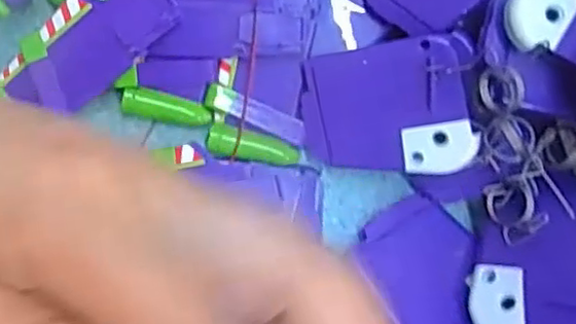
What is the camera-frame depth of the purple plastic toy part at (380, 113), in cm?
26.2
